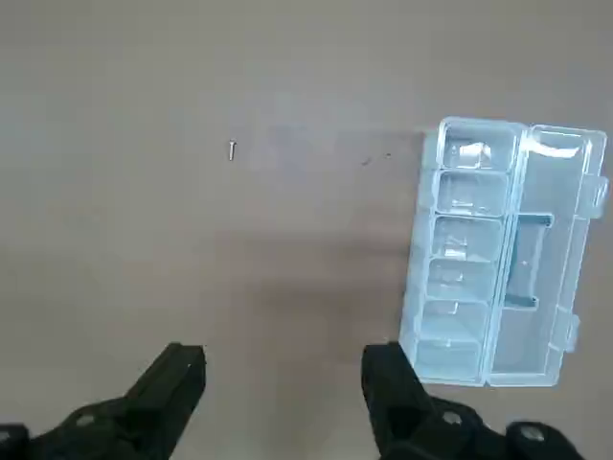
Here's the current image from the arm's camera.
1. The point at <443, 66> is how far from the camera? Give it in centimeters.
About 54.0 centimeters.
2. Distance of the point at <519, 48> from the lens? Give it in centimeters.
About 53.5 centimeters.
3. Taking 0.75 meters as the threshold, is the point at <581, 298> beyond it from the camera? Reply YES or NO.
NO.
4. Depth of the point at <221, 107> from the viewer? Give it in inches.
About 21.8 inches.
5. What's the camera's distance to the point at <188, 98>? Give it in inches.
About 21.7 inches.
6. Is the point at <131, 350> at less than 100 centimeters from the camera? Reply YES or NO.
YES.
